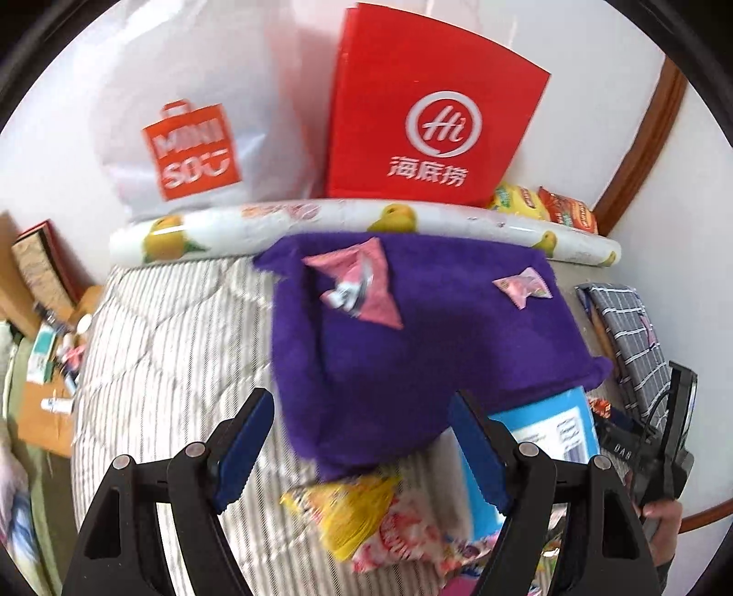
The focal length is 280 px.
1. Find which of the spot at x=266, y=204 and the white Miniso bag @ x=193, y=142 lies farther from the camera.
spot at x=266, y=204
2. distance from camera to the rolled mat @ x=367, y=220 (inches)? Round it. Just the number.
11
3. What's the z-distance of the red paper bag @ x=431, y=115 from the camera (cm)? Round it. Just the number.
23
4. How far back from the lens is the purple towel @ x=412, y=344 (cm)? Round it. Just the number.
27
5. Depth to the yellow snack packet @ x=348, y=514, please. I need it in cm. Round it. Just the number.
14
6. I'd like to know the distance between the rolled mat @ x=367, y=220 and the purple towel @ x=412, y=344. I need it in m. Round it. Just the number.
0.13
